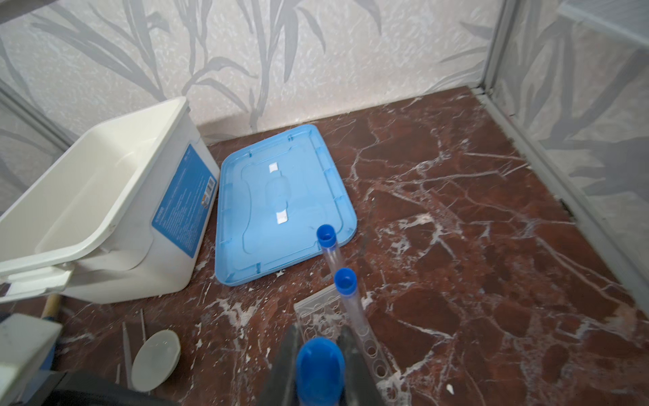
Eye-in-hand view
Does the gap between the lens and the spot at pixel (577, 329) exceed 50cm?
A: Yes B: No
B: No
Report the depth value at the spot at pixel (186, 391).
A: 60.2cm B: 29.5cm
B: 29.5cm
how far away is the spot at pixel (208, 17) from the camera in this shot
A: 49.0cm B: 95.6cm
A: 49.0cm
